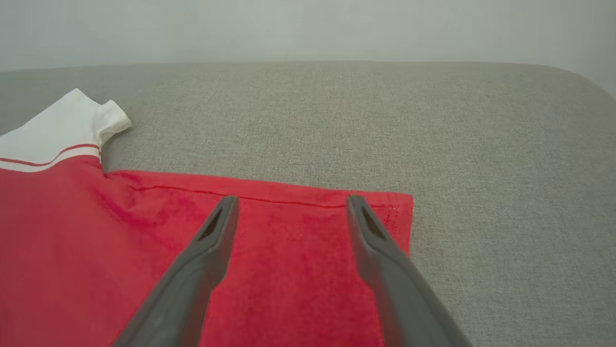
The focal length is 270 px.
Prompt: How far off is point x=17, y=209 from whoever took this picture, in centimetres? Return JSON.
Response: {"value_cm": 20.8}

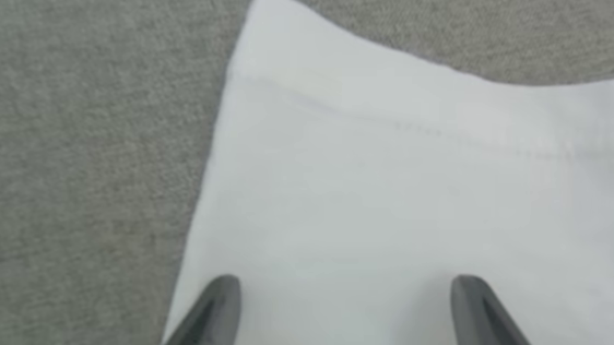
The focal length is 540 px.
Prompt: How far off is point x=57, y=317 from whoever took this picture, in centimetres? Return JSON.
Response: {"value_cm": 9.1}

